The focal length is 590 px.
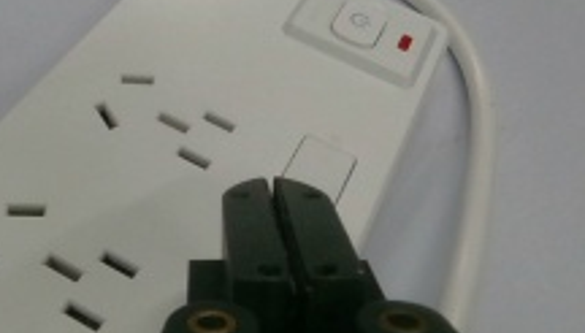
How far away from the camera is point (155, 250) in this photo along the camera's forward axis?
0.119m

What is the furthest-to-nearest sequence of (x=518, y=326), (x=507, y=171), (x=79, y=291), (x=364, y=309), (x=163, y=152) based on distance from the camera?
1. (x=507, y=171)
2. (x=518, y=326)
3. (x=163, y=152)
4. (x=79, y=291)
5. (x=364, y=309)

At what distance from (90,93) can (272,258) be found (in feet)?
0.256

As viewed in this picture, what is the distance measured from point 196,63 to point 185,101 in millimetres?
13

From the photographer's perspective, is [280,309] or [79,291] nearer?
[280,309]

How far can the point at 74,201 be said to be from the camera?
121mm

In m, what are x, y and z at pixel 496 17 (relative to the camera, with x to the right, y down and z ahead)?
(0.074, -0.055, 0.232)

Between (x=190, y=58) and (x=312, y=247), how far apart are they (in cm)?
8.3

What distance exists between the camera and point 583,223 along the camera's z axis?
184 millimetres

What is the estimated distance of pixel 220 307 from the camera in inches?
2.92

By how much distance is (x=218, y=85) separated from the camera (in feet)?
0.491

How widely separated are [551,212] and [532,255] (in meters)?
0.018

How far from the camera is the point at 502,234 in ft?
0.574

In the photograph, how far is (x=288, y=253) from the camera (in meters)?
0.088

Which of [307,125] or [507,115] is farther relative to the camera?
[507,115]

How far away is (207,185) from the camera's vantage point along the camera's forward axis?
0.131 m

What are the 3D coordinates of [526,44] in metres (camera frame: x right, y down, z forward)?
(0.082, -0.043, 0.226)

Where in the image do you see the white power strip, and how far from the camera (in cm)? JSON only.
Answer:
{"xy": [41, 209], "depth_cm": 11.9}
